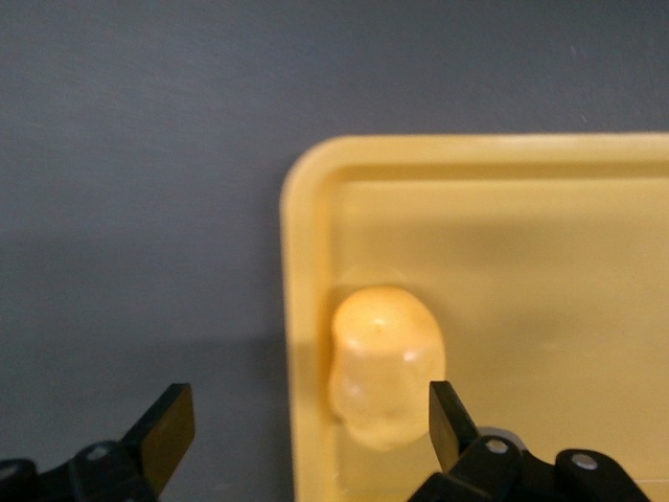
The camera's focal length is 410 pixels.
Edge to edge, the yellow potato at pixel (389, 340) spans 6.2cm.
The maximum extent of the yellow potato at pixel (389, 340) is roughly 9.1cm.
